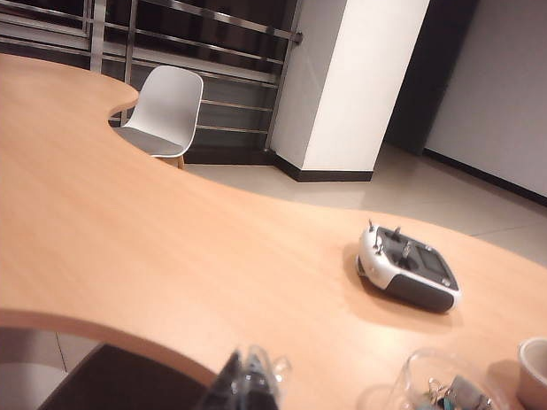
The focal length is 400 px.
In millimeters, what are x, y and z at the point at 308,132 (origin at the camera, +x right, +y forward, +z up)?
(295, 3378, 612)

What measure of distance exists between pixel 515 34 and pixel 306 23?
2452mm

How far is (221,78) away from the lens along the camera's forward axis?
3364mm

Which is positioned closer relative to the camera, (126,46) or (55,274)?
(55,274)

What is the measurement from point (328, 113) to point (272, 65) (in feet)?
2.309

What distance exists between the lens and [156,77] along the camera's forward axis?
203.9 centimetres

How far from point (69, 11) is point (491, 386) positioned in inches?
114.75

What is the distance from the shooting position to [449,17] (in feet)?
15.359

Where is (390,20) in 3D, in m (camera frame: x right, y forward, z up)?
(0.953, 3.267, 1.497)

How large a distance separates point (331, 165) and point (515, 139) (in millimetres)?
2232

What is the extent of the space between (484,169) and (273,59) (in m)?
2.789

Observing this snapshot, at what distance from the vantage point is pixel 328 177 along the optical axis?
366.7 centimetres

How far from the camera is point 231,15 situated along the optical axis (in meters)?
3.260

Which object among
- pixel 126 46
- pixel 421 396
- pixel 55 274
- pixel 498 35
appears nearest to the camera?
pixel 421 396

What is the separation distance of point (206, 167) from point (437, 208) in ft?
6.433

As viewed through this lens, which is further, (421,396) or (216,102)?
(216,102)

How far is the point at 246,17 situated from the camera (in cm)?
333.3

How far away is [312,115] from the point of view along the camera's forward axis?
3.323m

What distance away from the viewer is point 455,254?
77.9 cm

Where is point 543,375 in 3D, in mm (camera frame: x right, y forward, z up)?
(339, 497, -213)

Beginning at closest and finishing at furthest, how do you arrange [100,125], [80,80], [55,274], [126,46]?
[55,274] < [100,125] < [80,80] < [126,46]

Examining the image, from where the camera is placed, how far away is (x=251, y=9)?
3.330 m

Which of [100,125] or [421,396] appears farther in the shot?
[100,125]
